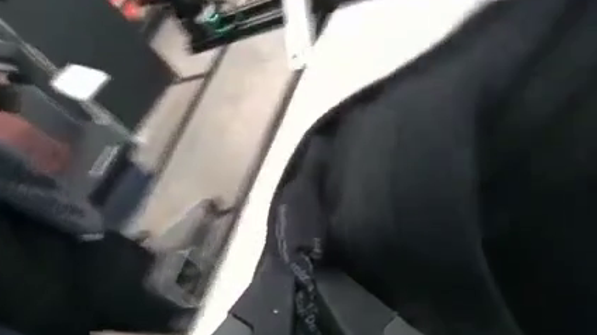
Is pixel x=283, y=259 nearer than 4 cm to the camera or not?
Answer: No
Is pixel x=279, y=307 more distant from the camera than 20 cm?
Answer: No
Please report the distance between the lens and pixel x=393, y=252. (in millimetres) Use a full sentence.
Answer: The depth of pixel x=393, y=252 is 98 mm.
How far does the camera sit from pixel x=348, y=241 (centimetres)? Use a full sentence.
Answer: Pixel x=348, y=241 has a depth from the camera of 10.0 cm.
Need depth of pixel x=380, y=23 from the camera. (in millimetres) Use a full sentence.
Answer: From where the picture was taken, pixel x=380, y=23 is about 577 mm away.
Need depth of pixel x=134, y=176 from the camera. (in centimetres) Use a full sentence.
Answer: The camera is separated from pixel x=134, y=176 by 131.8 cm.
